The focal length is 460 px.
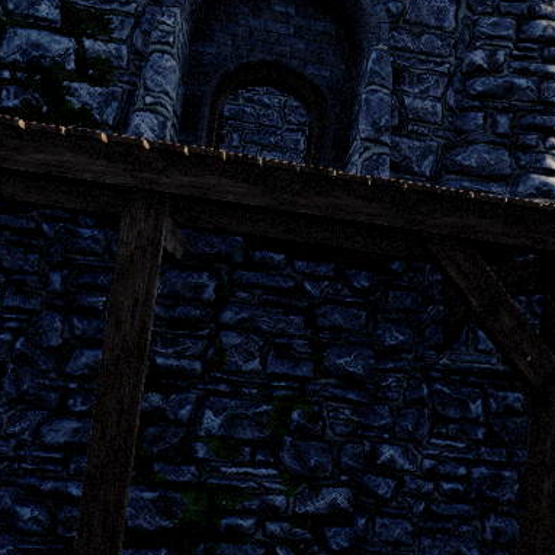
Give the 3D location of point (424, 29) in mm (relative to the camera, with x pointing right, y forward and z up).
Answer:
(2294, 7359, 3797)

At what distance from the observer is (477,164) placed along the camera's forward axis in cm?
698

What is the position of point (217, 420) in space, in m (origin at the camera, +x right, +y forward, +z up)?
(-0.76, 5.89, -1.85)

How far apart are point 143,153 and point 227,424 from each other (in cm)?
354

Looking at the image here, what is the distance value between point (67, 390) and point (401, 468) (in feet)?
14.5

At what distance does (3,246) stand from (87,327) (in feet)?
5.13

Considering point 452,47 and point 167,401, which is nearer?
point 167,401

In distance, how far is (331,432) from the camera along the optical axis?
607 centimetres

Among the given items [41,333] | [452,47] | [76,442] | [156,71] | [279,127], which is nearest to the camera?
[76,442]

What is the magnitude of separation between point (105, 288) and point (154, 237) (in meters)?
2.54

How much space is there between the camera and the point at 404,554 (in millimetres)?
5634

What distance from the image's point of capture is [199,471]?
5.75 metres

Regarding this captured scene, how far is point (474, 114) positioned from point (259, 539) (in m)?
6.75

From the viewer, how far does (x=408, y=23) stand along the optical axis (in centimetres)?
735

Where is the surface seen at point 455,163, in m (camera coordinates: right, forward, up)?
(2.71, 7.07, 1.70)

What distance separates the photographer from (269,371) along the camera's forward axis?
20.2 ft

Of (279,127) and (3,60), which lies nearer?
(3,60)

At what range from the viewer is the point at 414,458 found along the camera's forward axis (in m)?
6.00

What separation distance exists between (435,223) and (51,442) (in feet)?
16.5

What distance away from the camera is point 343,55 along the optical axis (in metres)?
8.15

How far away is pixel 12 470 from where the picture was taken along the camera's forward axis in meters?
5.56

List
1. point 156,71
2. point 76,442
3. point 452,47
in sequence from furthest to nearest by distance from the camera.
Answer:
point 452,47, point 156,71, point 76,442

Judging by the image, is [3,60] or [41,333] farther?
[3,60]
